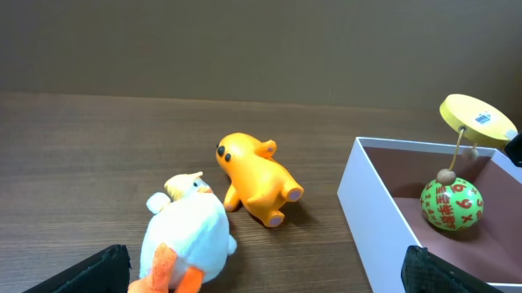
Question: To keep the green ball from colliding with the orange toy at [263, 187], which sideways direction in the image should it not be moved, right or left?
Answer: Left.

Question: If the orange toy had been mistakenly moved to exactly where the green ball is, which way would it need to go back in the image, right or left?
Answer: Left.

